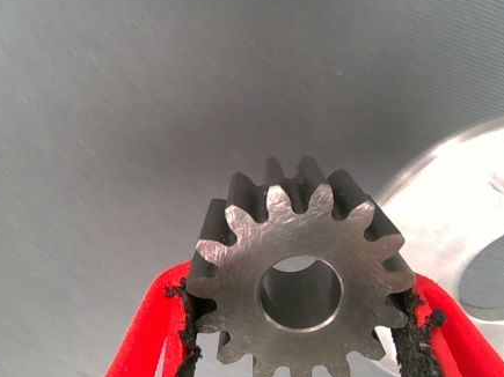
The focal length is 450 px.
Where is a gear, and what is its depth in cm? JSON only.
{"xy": [301, 318], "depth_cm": 8.6}
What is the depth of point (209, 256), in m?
0.079
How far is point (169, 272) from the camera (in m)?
0.086
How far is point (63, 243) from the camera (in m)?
0.152
